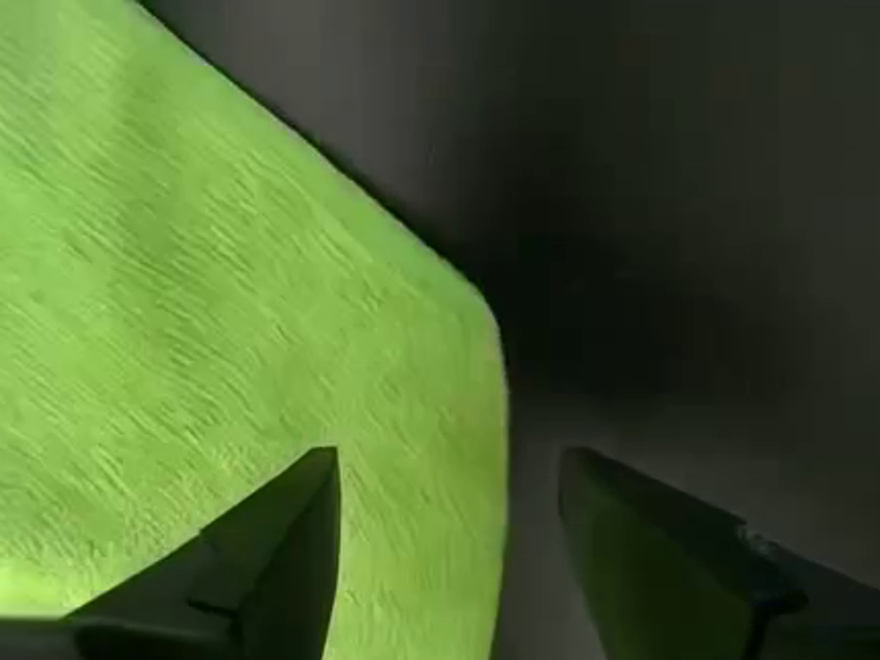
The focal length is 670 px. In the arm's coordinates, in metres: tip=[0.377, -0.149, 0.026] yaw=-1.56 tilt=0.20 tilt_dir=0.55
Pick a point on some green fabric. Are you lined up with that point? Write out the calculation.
Green fabric: at (83, 304)
Where the gripper would land: (454, 449)
Error right in the image ≈ -0.075 m
Error up in the image ≈ 0.029 m
Image right, in the arm's axes = (cos(yaw), sin(yaw)) = (cos(-1.56), sin(-1.56)) = (0.011, -1.000)
Image up, in the arm's axes = (-sin(yaw), cos(yaw)) = (1.000, 0.011)
Move = error right · image right + error up · image up = -0.075 · (0.011, -1.000) + 0.029 · (1.000, 0.011) = (0.028, 0.075) m
Target = tip + move = (0.377, -0.149) + (0.028, 0.075) = (0.405, -0.074) m
Length of the move = √(0.028² + 0.075²) = 0.080 m
Lined up (within 0.02 m)? 0.080 ≥ 0.02, so no
